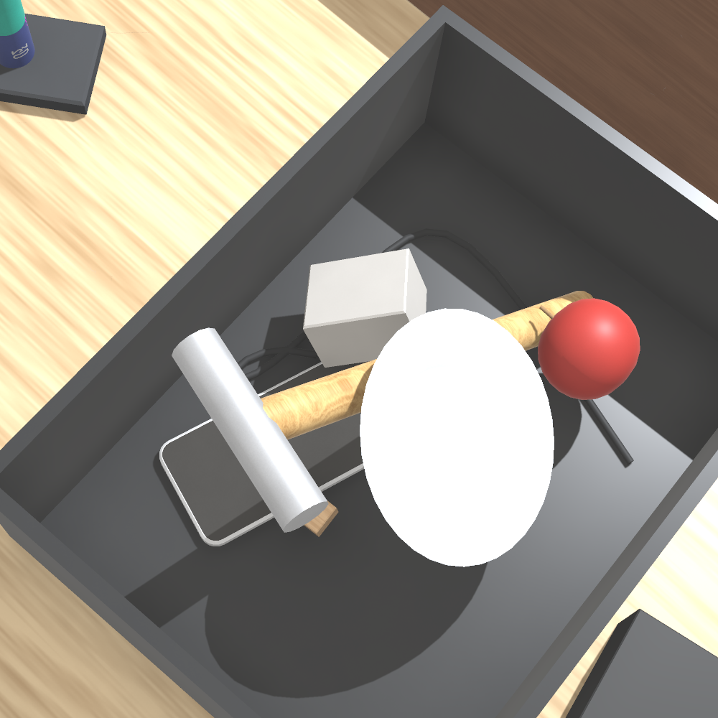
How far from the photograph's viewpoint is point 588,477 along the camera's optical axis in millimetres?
835

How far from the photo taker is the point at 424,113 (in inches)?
35.61

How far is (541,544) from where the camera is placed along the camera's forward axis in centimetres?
81.8

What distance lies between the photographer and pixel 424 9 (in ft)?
5.04

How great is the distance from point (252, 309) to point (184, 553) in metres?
0.17

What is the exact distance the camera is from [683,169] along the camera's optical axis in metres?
1.40

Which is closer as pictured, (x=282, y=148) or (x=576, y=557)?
(x=576, y=557)

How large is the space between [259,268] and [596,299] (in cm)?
20.8

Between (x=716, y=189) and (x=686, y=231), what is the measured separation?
0.61m

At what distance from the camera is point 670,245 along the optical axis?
82.6 cm

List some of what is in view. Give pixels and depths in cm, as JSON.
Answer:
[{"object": "block", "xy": [361, 305], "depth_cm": 79.5}, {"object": "plate", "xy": [457, 437], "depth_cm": 74.9}]

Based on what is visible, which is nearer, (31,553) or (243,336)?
(31,553)

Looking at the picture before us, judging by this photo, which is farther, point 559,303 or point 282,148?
point 282,148

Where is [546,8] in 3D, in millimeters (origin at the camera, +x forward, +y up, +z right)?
(1368, 361, 193)

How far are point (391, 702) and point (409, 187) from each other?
0.34m

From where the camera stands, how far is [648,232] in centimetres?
83.3

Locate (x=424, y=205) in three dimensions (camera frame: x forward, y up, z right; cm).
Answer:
(89.6, 10.4, 4.4)

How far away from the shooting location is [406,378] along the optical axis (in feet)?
2.39
